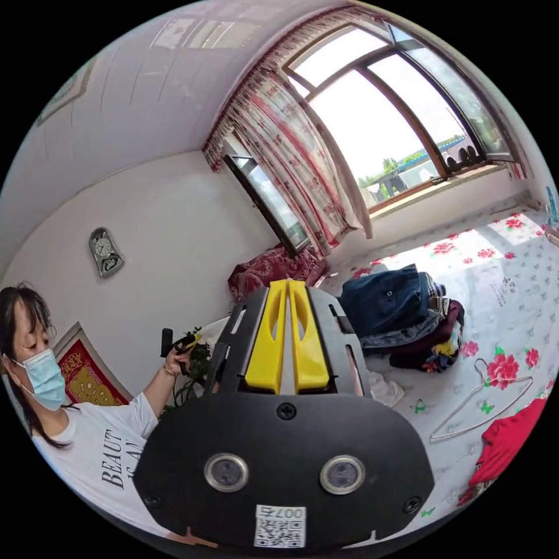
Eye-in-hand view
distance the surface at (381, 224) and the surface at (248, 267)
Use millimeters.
1204

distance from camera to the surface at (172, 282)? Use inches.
49

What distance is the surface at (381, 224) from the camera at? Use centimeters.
115

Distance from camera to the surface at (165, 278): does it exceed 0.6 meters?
Yes.

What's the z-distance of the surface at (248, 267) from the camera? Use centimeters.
146

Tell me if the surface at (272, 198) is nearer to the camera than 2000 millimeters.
Yes.

